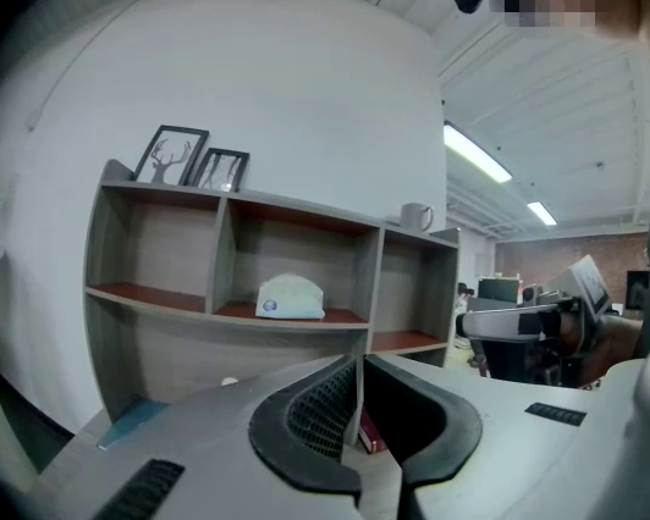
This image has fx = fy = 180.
What's the distance from my viewpoint to the tissue pack @ 291,298? Use a full sentence. -> Relative to the camera, the tissue pack @ 291,298 sits at a depth of 0.346 m.
For this image, is the surface at 433,249 less than 1 m away from the camera? -> yes
Determine whether the surface at 372,122 or the surface at 265,237 is closer to the camera. Use a full sentence. -> Of the two, the surface at 372,122 and the surface at 265,237, the one nearest the camera is the surface at 265,237.
I'm wondering how far the tissue pack @ 291,298 is from the surface at 369,311. Use a full sentence. -> The segment joining the surface at 369,311 and the tissue pack @ 291,298 has a length of 0.162 m.
What distance is there between the surface at 381,111 and the surface at 306,134? Use a full sentence. -> Taking depth into account, the surface at 381,111 and the surface at 306,134 are 0.308 m apart.
